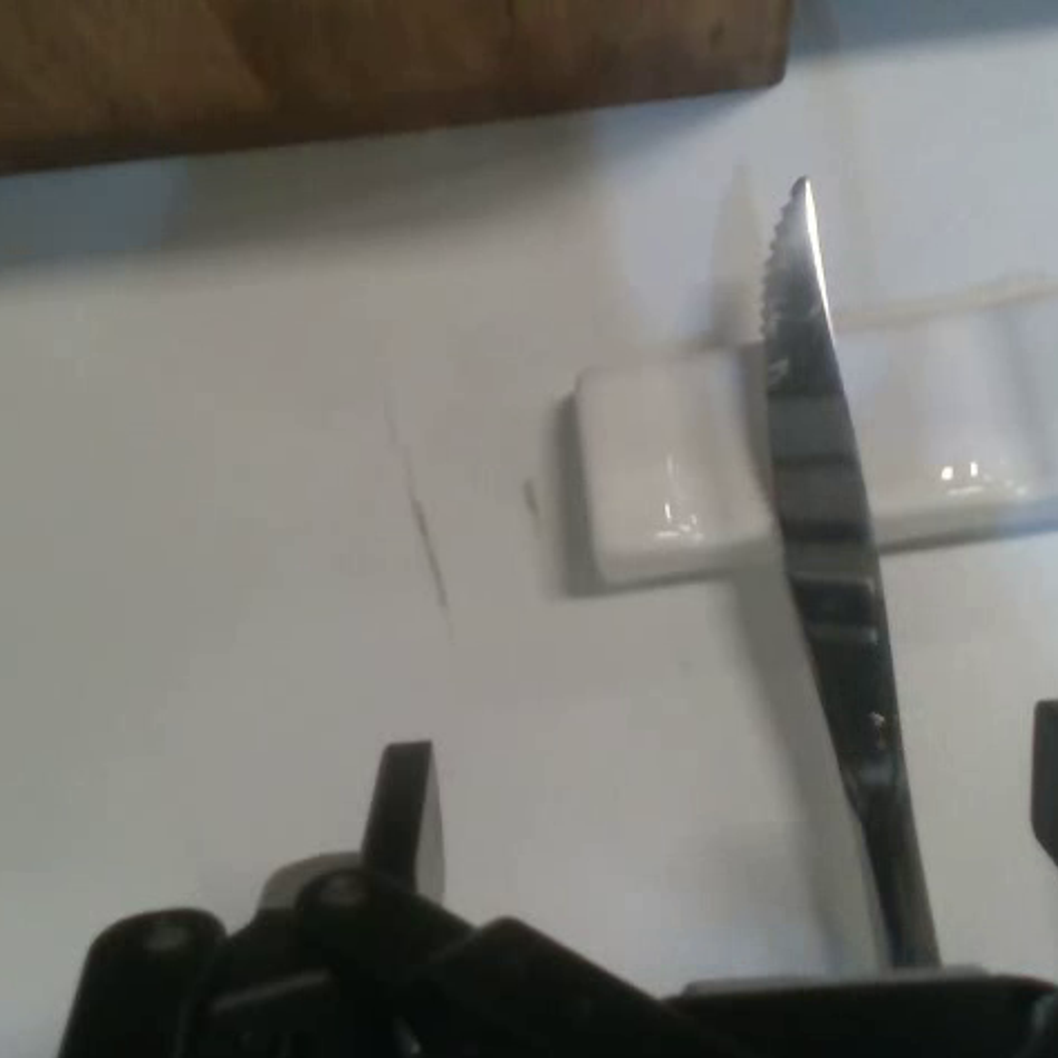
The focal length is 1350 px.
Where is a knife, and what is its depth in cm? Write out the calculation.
Position in the image: (838, 579)
Edge pixels: (788, 586), (880, 570)
Apparent size = sqrt((880 - 788)**2 + (586 - 570)**2) = 93 px
True size ~ 1.8 cm
Distance from the camera = focal length * true size / apparent size = 1350 * 1.8 / 93 = 26.1 cm
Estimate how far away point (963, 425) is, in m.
0.259
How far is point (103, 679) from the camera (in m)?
0.294
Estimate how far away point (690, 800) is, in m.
0.270
